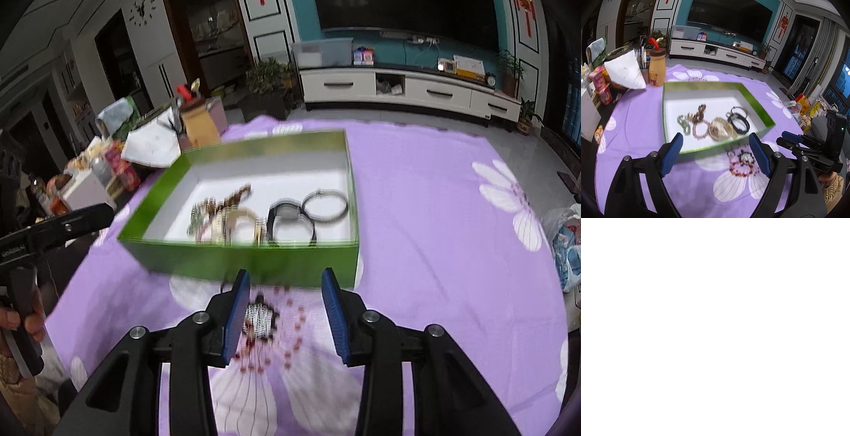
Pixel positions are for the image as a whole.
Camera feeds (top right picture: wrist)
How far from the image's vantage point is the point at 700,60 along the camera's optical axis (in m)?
1.78

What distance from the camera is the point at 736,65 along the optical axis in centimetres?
199.3

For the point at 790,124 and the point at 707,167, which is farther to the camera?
the point at 790,124

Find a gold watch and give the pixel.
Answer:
(720, 129)

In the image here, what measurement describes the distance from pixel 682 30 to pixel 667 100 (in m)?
1.60

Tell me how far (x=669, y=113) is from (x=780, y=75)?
3038mm

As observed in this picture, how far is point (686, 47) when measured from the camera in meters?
1.48

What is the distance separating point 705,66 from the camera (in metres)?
1.63

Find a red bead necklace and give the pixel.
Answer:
[742, 165]

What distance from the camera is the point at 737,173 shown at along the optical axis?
0.20 metres

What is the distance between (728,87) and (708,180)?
0.977ft

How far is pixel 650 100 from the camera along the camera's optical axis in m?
0.29

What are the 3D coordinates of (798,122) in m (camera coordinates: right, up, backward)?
(1.081, -0.210, -1.008)

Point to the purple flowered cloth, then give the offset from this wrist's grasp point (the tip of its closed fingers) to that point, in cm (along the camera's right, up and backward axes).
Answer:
(640, 107), offset (-22.9, 3.1, -12.4)

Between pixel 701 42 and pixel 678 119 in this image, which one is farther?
pixel 701 42

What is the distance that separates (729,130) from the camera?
275mm

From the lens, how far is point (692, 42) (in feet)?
4.74

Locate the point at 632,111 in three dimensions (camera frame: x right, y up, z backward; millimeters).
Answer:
(-247, -15, -235)

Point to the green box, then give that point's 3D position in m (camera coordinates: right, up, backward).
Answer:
(757, 104), at (0.135, 0.007, -0.310)

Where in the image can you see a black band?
[740, 125]

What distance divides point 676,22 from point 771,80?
2439 mm

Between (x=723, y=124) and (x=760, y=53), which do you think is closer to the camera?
(x=723, y=124)

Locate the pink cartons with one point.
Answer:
[598,79]
